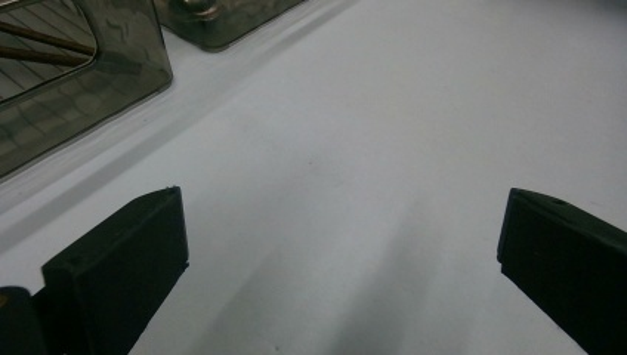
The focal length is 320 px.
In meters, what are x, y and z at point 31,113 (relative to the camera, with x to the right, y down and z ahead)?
(-0.118, -0.027, 0.133)

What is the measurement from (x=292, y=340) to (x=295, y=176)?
0.073 m

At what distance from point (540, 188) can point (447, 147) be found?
2.09 inches

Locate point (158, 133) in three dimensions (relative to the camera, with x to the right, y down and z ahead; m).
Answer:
(-0.079, -0.022, 0.164)

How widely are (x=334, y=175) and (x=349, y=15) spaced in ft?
0.532

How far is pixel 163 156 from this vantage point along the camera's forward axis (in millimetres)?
157

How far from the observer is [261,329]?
0.117 metres

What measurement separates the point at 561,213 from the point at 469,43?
0.228 m

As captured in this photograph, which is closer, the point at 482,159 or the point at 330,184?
the point at 330,184

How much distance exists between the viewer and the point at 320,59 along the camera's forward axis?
0.217 m

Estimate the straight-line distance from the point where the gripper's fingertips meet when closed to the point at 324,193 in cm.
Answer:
4.2

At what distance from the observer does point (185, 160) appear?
0.157m

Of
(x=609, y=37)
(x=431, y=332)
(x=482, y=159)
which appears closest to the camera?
(x=431, y=332)

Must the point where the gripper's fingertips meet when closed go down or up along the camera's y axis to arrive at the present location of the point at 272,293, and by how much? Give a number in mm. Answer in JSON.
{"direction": "down", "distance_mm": 38}

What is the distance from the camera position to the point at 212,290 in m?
0.123

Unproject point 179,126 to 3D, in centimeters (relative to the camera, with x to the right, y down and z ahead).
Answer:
(-7.1, -2.7, 16.9)

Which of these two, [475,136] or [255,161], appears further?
[475,136]

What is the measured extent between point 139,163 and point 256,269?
78 millimetres

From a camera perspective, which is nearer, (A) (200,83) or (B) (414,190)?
(B) (414,190)

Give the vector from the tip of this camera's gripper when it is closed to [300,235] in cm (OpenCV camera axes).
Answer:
(-1.5, 1.8, 2.7)

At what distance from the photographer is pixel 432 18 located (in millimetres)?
272

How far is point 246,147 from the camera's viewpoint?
16.6cm

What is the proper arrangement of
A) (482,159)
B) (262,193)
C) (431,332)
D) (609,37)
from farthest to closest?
(609,37) → (482,159) → (262,193) → (431,332)

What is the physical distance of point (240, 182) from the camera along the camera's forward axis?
0.502 ft

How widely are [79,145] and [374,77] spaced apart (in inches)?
6.80

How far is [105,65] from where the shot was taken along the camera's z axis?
14.7 cm

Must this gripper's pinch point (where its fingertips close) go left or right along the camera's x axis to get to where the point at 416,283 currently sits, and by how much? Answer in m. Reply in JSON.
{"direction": "right", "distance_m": 0.033}
